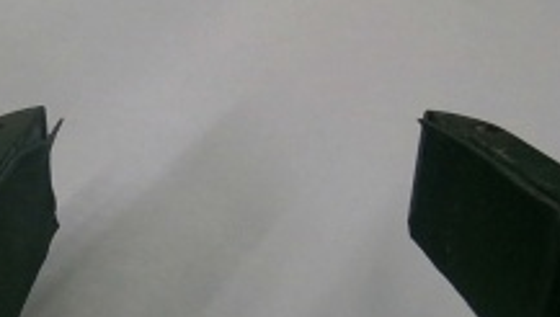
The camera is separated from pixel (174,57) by fifteen centimetres.
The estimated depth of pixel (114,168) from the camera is thirteen centimetres.
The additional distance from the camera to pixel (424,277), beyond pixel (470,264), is six centimetres.
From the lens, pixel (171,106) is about fourteen centimetres away.
